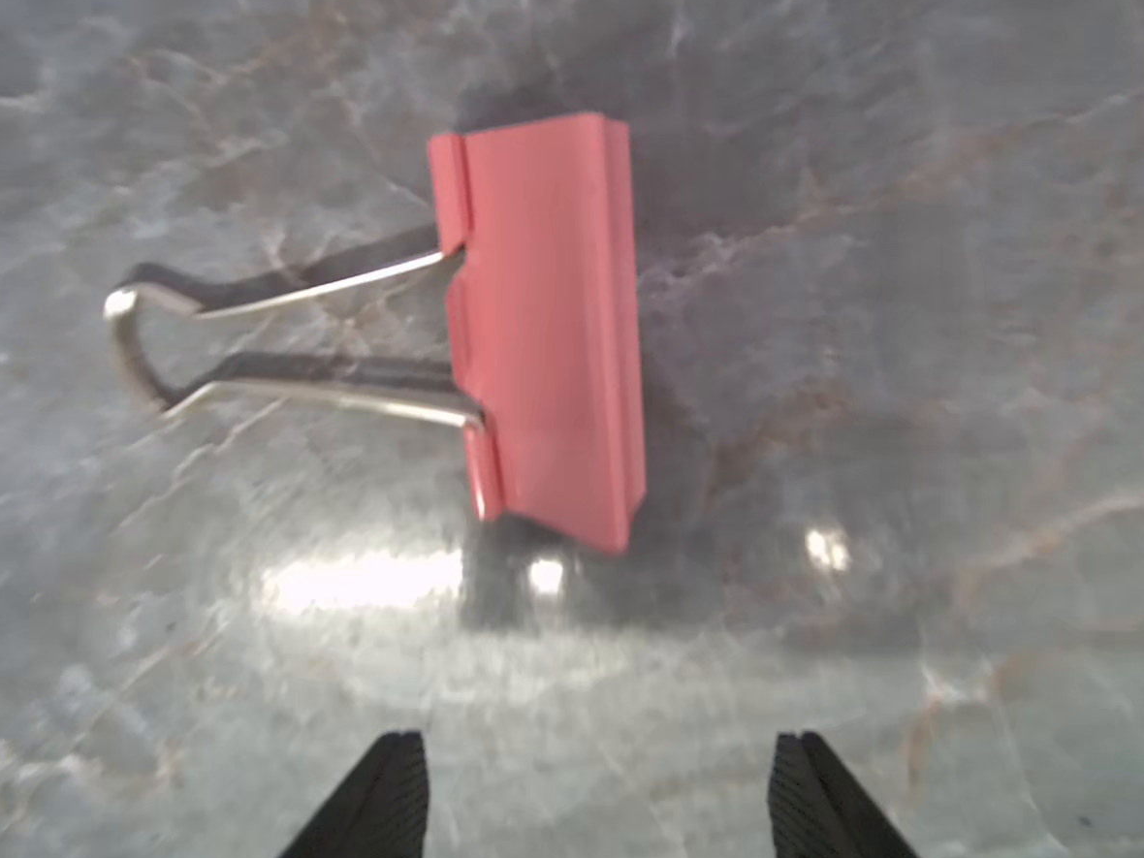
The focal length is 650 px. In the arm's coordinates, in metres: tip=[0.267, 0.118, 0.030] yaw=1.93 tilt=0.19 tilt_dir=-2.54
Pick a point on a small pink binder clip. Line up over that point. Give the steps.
Small pink binder clip: at (532, 188)
Where the gripper would land: (601, 682)
Error right in the picture ~ -0.008 m
Error up in the picture ~ 0.077 m
Picture right, in the arm's axes = (cos(yaw), sin(yaw)) = (cos(1.93), sin(1.93)) = (-0.352, 0.936)
Picture up, in the arm's axes = (-sin(yaw), cos(yaw)) = (-0.936, -0.352)
Move = error right * picture right + error up * picture up = -0.008 * (-0.352, 0.936) + 0.077 * (-0.936, -0.352) = (-0.069, -0.035) m
New position = tip + move = (0.267, 0.118) + (-0.069, -0.035) = (0.198, 0.083) m
Distance to move = sqrt((-0.069)**2 + (-0.035)**2) = 0.077 m
Lined up to begin with (within 0.02 m)? 0.077 >= 0.02, so no
